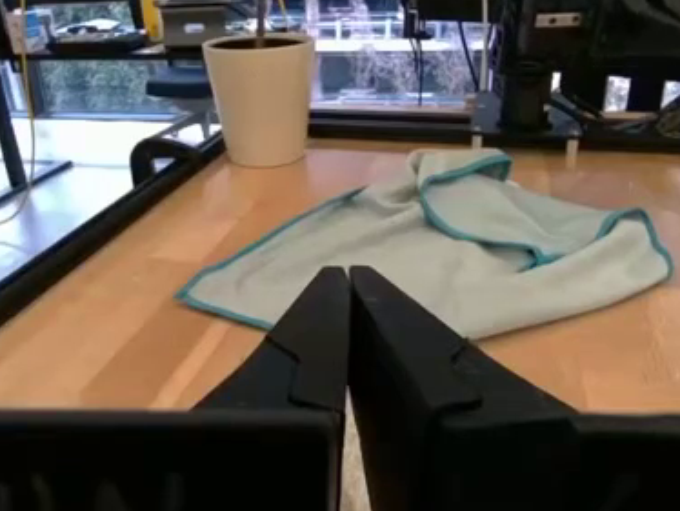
<question>In which lateral direction, left or right, does the light grey towel @ (x=510, y=259) sit relative to the gripper?</question>
<answer>Right, that's it.</answer>
<question>At what distance from the camera does the light grey towel @ (x=510, y=259) appear? Roughly is fine.</question>
<answer>About 46 cm.</answer>
